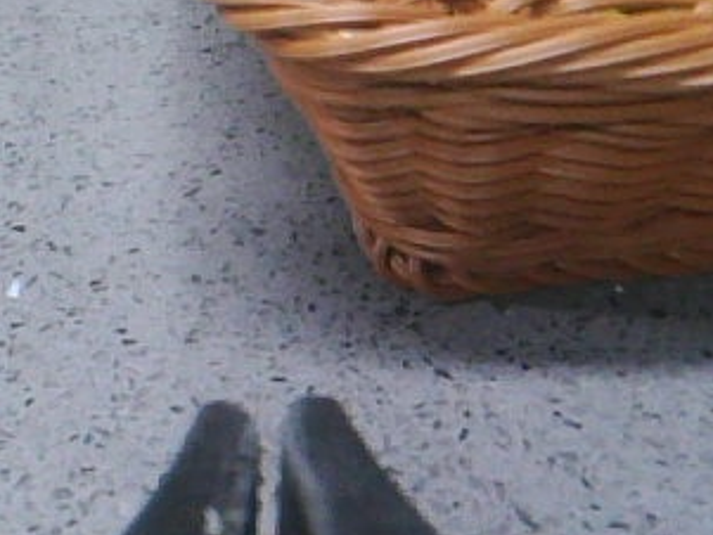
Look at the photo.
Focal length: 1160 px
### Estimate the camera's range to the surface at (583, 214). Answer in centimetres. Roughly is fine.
19

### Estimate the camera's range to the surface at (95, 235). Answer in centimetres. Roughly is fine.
22

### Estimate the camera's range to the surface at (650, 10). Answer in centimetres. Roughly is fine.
15

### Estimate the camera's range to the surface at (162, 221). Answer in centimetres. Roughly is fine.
22

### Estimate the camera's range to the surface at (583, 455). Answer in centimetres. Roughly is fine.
18

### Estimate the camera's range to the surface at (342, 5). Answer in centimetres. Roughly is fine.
15

